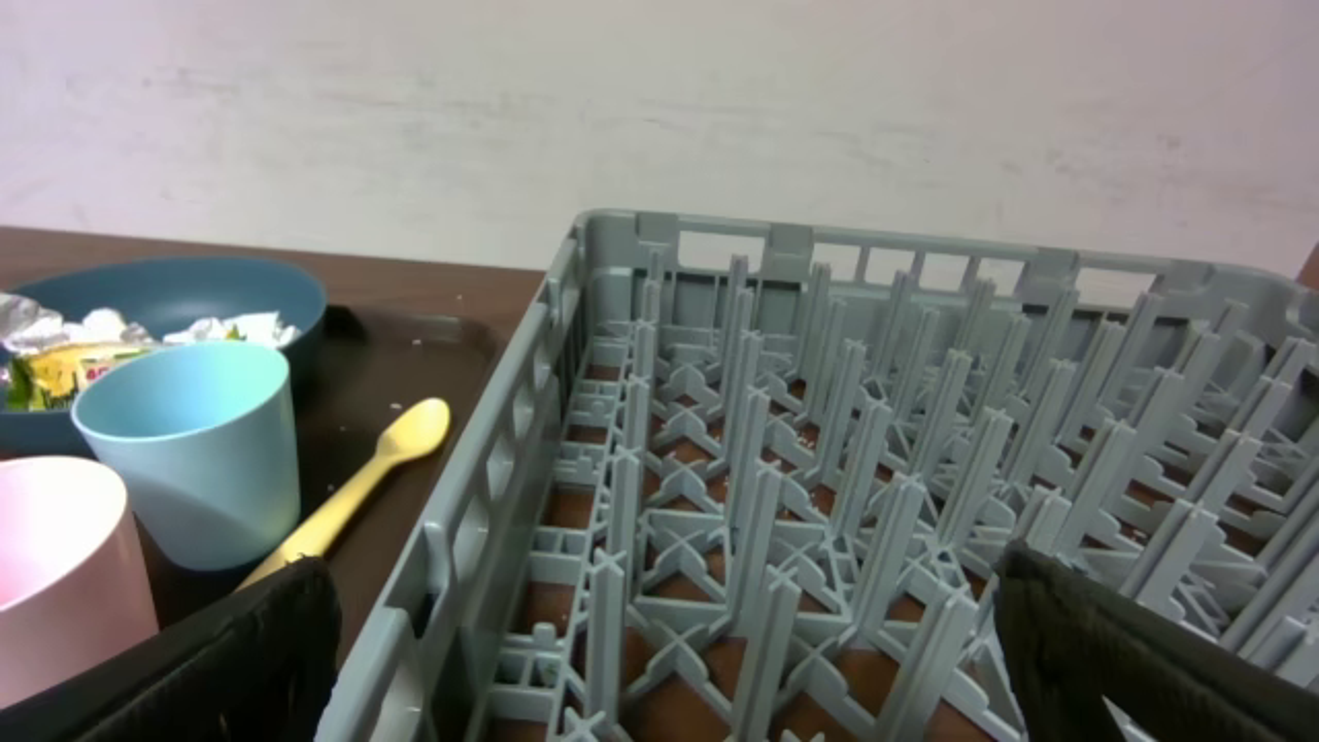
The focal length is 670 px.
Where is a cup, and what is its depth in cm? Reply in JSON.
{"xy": [227, 435], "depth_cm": 26.1}
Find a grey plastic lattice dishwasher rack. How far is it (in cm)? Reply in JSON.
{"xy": [827, 425], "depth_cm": 36.4}
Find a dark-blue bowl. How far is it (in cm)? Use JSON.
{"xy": [167, 291], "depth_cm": 46.6}
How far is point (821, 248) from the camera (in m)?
0.493
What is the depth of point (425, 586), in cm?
19.6
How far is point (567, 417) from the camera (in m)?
0.398
